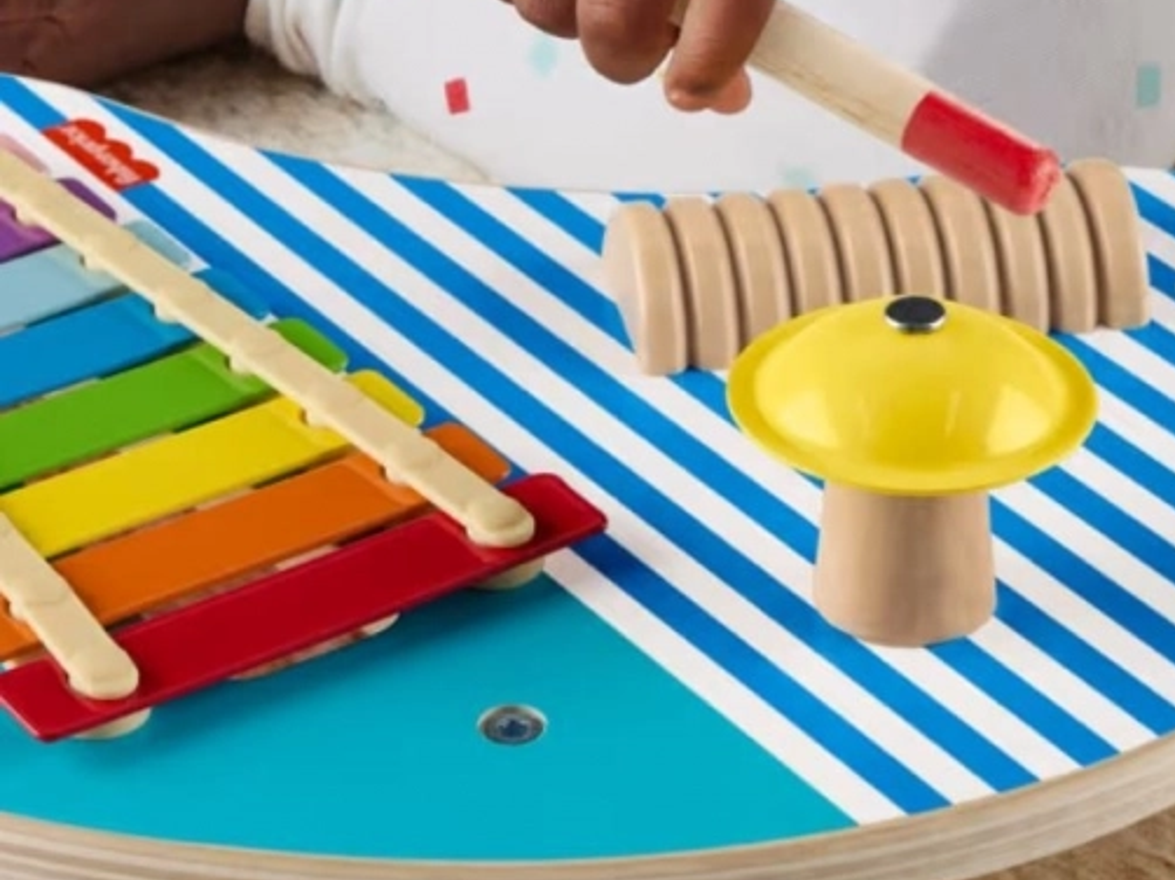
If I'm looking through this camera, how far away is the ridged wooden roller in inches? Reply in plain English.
The ridged wooden roller lies at roughly 34.2 in from the camera.
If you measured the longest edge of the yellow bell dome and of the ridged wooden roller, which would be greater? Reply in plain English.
Of the two objects, the yellow bell dome and the ridged wooden roller, the larger is the ridged wooden roller.
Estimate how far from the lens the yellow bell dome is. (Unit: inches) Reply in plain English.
Relative to the camera, the yellow bell dome sits at a depth of 30.0 in.
